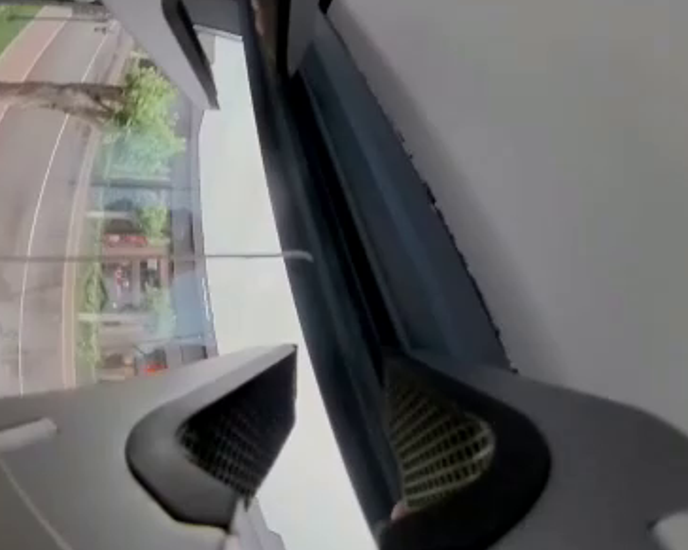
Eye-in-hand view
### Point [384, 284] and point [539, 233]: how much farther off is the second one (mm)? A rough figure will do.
39 mm farther.

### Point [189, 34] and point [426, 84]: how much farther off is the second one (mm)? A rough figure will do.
110 mm farther.

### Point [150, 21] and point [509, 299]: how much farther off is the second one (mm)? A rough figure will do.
104 mm farther.

